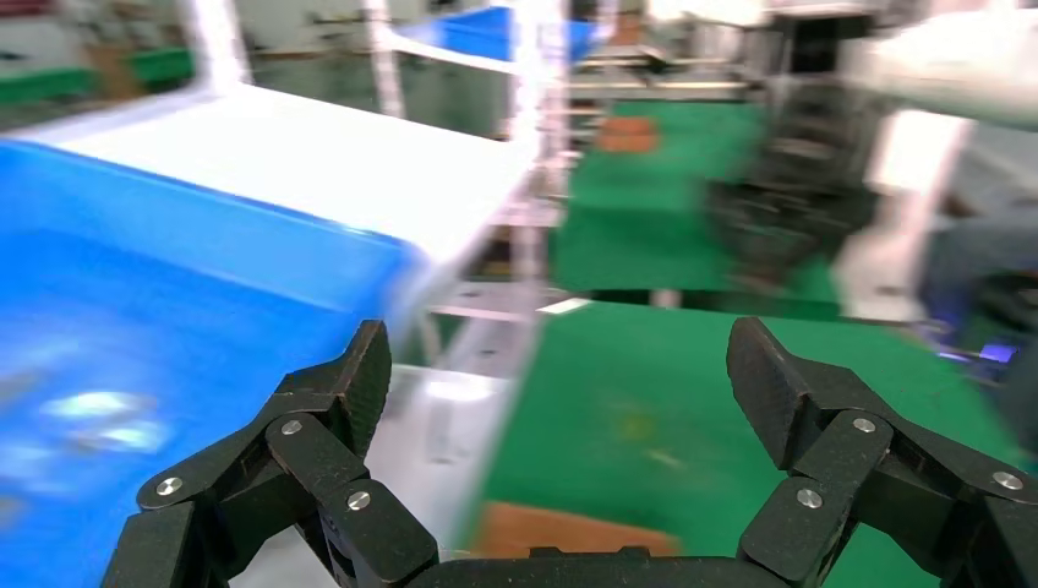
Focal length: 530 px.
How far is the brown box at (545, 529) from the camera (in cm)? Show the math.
Actual span ≈ 17.2 cm
Edge pixels: (479, 529), (649, 529)
Span in the image = 649 − 479 = 170 px
Distance from the camera = focal length × actual span / span in the image = 530 × 17.2 / 170 = 53.6 cm
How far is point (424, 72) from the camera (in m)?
6.008
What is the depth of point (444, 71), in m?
5.948
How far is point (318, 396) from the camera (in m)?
0.117
